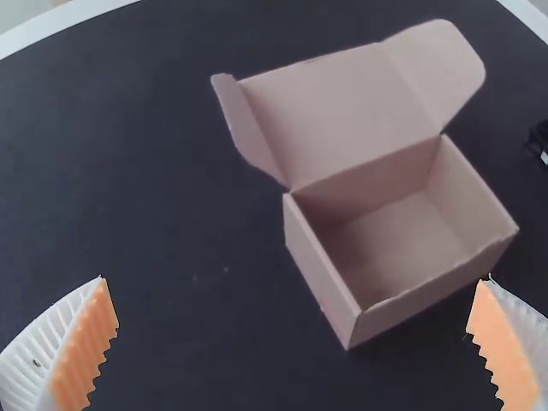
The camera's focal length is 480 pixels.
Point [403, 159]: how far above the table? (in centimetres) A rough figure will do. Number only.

7

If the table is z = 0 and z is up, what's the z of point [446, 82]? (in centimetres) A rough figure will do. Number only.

14

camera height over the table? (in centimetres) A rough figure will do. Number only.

42

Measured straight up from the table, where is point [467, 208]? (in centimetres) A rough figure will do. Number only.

5

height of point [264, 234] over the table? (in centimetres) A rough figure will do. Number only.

0

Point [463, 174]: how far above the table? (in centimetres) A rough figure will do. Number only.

8

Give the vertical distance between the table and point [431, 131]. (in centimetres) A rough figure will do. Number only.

9

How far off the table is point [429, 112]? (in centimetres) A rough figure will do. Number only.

10

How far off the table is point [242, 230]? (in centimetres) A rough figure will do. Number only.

0

